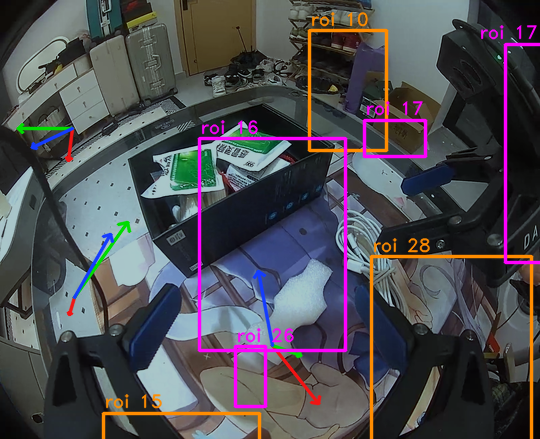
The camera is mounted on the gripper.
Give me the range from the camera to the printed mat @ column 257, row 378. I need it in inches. Its depth is about 5.3 in.
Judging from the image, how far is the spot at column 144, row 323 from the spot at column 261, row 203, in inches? About 5.1 in.
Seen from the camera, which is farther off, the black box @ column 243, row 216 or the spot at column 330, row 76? The farther one is the spot at column 330, row 76.
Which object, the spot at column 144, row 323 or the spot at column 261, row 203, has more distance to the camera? The spot at column 261, row 203.
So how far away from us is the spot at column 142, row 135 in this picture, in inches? Its depth is about 13.6 in.
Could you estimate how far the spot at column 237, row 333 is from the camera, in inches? About 6.2 in.
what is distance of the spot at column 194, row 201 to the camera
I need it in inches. Somewhere near 6.6 in.
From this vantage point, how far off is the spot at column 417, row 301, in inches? The camera is 6.7 in from the spot at column 417, row 301.
